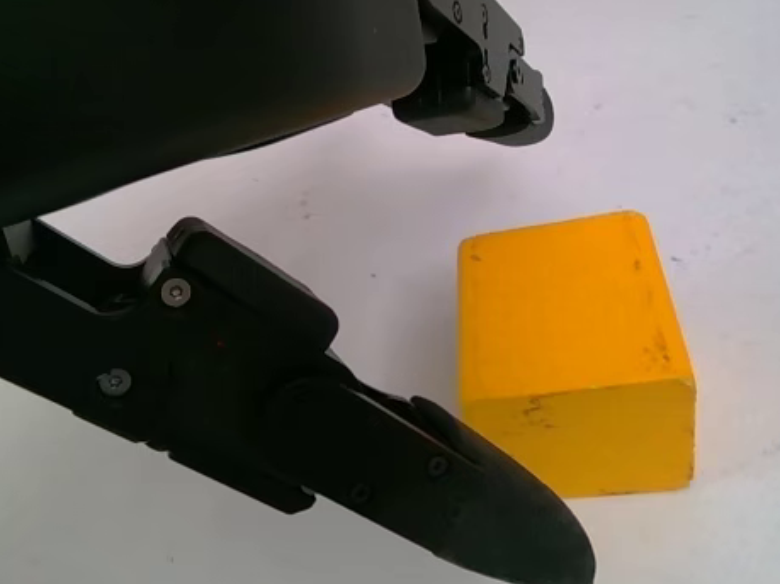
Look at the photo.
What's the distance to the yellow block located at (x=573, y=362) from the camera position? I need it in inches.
5.4
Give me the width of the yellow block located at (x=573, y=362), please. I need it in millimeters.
45
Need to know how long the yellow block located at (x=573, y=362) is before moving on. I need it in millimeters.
65
